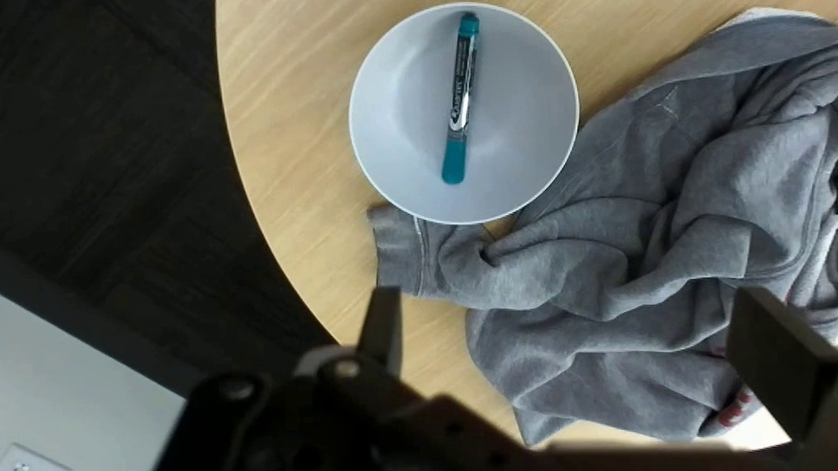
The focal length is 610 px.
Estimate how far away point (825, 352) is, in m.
0.126
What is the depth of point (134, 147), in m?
1.238
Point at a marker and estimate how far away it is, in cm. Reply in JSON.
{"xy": [461, 101], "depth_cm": 48.5}
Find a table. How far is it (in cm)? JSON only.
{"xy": [287, 64], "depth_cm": 47.1}
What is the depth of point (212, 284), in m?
1.421
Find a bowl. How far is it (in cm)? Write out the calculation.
Position in the image: (528, 106)
Edge pixels: (348, 114), (579, 114)
Apparent size = 579 − 348 = 231 px
True size ≈ 17.1 cm
Distance from the camera = focal length × true size / apparent size = 610 × 17.1 / 231 = 45.2 cm
